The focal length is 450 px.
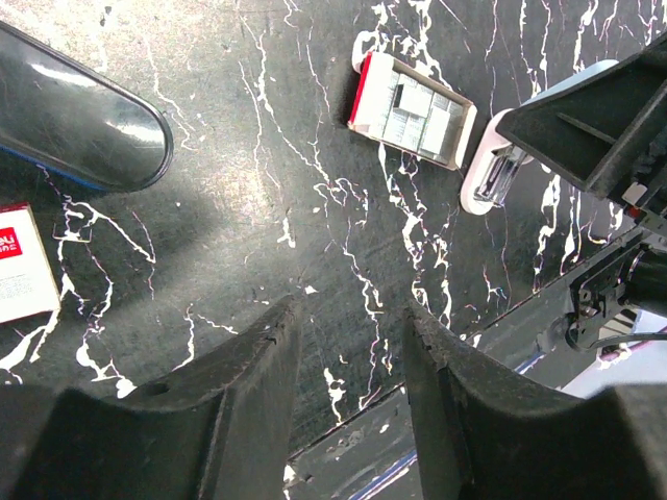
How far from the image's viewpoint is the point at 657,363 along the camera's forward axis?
573mm

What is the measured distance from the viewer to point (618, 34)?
1.102 feet

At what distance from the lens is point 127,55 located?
170 millimetres

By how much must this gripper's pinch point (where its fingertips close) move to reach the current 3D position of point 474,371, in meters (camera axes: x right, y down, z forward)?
(0.021, 0.004, -0.066)

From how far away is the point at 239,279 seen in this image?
8.59 inches

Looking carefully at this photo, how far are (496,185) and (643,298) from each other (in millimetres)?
242

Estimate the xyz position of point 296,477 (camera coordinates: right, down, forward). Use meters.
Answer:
(-0.022, 0.139, 0.274)

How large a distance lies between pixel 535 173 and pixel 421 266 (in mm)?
121

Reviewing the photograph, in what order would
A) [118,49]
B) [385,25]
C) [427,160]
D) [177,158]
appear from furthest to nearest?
[427,160], [385,25], [177,158], [118,49]

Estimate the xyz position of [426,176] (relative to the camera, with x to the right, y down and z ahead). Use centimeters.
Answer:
(5.6, -4.4, 26.6)

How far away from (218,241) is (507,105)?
20.4 centimetres

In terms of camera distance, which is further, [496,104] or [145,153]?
[496,104]

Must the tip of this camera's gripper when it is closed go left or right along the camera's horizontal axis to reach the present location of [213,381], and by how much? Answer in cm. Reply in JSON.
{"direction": "left", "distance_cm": 2.7}

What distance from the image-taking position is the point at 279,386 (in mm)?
110

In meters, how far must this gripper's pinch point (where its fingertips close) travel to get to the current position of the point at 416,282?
0.143

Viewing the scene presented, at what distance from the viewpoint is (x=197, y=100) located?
18.7cm

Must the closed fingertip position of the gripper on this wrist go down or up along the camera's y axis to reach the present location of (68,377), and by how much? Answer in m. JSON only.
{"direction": "down", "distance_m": 0.033}

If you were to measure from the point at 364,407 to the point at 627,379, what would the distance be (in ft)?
1.392

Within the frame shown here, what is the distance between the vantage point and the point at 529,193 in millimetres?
325

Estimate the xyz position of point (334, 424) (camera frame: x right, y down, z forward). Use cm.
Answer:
(0.1, 10.8, 27.8)

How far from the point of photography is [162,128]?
4.97 inches

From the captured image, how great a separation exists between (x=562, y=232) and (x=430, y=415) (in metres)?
0.324

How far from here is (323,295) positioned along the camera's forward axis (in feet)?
0.812

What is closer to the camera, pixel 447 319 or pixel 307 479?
pixel 307 479

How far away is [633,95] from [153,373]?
0.250 metres

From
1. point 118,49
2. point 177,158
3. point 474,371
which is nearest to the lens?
point 474,371

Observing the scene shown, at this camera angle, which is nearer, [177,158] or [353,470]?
[177,158]
